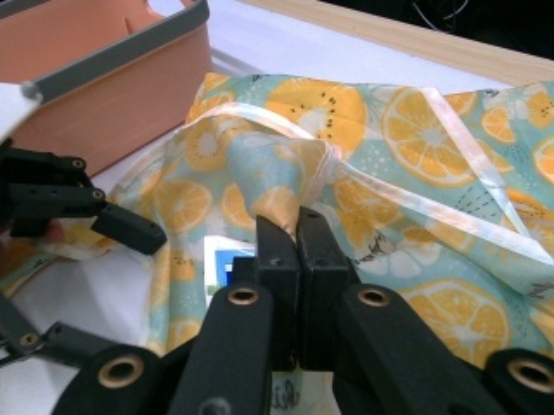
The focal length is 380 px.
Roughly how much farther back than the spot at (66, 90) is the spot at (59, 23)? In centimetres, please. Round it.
My estimate is 13 cm.

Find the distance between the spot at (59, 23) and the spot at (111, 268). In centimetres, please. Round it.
Somewhere around 28 cm.

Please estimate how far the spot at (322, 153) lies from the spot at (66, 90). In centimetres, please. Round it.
That's roughly 18 cm.

